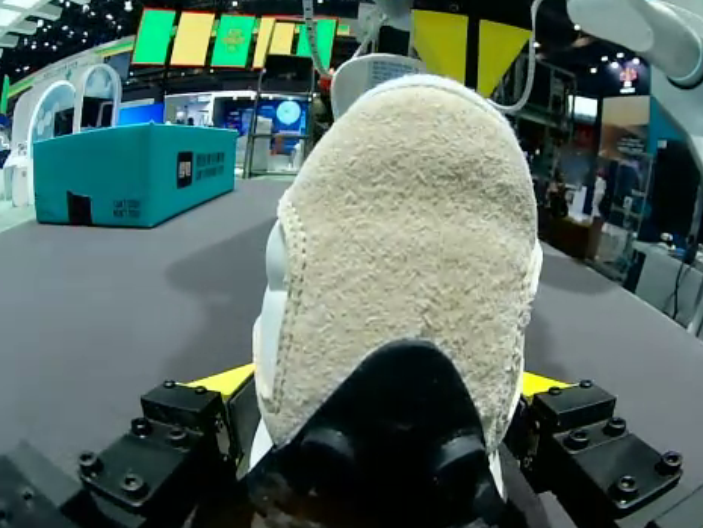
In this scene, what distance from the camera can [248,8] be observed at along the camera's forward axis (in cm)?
409.1

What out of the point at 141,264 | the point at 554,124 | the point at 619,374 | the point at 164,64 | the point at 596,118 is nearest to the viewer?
the point at 619,374

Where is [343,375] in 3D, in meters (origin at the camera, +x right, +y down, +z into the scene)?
(-0.002, 0.024, 0.067)

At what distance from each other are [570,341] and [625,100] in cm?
445.8

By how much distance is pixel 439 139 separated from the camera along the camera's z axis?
67mm

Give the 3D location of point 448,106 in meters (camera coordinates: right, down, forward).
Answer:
(0.022, -0.038, 0.068)

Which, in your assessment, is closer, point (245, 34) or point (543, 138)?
point (543, 138)

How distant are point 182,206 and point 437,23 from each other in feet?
1.56

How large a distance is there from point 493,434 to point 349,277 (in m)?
0.05

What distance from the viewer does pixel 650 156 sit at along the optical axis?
48.61 inches

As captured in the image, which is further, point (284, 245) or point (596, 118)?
point (596, 118)

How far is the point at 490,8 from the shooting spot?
0.282ft

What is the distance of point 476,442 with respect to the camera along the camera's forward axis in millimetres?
55

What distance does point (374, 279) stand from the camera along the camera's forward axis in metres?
0.07

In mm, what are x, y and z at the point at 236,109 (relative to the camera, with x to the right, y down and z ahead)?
(-1989, -2523, 4669)

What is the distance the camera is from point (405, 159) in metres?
0.07

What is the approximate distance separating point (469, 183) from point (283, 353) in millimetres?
58

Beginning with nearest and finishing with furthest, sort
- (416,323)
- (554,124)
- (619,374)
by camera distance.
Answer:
(416,323) → (619,374) → (554,124)

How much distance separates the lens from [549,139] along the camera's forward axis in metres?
2.20

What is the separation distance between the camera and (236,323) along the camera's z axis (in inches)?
7.71

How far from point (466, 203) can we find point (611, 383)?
17.6cm

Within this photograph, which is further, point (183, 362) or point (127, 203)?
point (127, 203)

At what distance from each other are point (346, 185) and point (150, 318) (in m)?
0.19
